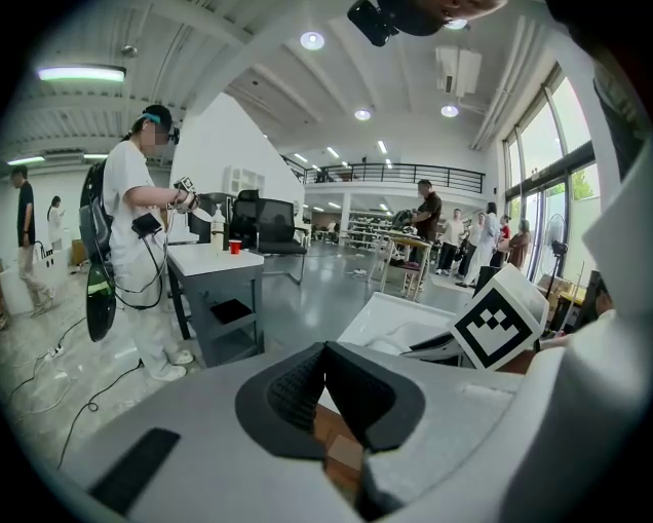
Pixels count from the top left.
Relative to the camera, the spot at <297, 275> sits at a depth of 2.1 m.
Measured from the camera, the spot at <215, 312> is 0.8 m away.
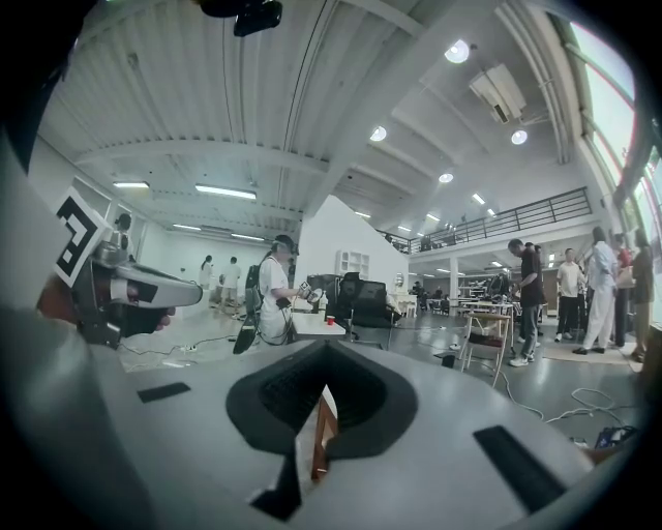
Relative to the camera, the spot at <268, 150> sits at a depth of 1.8 m.
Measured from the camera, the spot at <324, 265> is 4.0 m away.
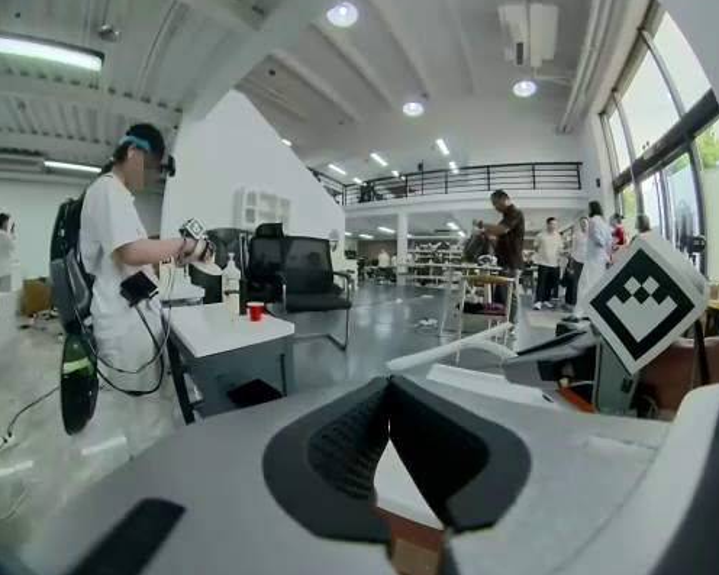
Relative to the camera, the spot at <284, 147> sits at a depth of 3.7 m.
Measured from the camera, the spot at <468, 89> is 4.1 m away.
